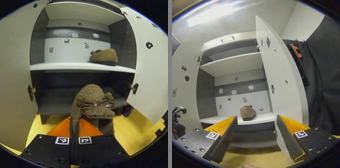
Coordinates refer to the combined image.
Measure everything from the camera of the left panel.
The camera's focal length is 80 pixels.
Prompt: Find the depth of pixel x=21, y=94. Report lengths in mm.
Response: It's roughly 145 mm from the lens.

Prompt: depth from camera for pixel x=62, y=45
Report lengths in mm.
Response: 416 mm, roughly.

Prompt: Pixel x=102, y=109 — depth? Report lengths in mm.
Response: 128 mm or so.

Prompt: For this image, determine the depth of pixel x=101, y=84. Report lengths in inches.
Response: 22.4 in or so.

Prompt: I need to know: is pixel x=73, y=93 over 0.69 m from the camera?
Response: nope

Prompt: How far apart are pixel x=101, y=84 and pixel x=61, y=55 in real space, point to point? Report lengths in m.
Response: ~0.375 m

